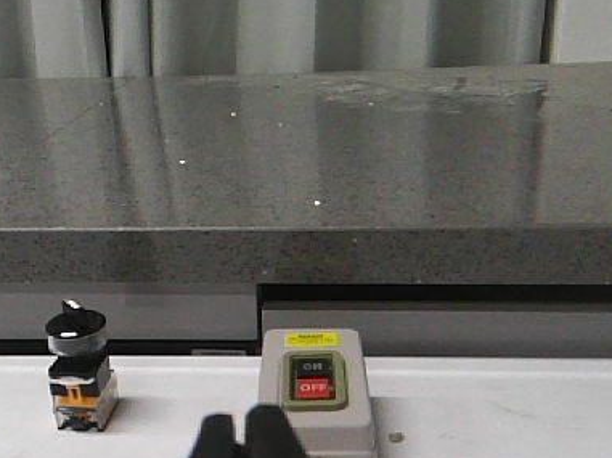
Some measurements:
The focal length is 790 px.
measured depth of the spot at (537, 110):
82.3 centimeters
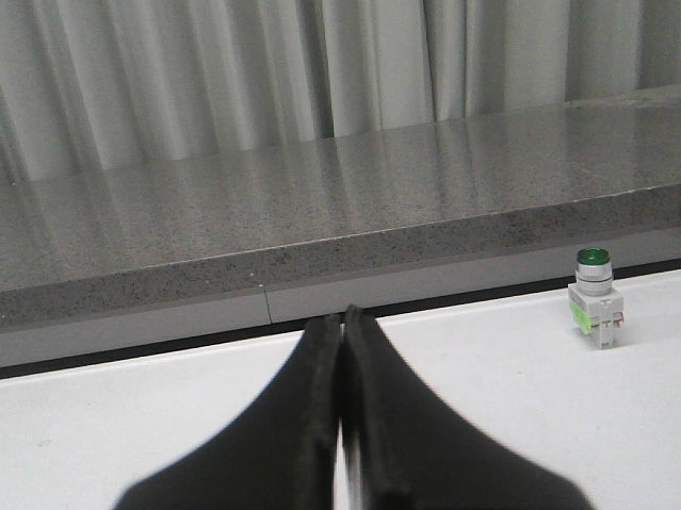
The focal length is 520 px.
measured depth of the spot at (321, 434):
7.6 centimeters
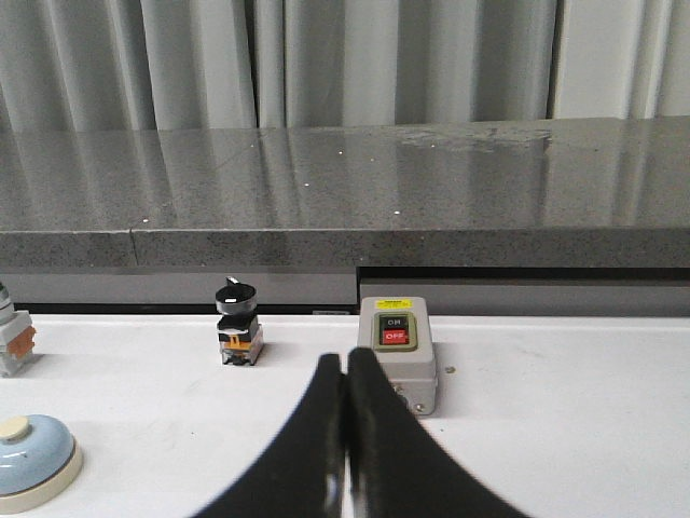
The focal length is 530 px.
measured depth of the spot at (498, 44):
103.8 centimeters
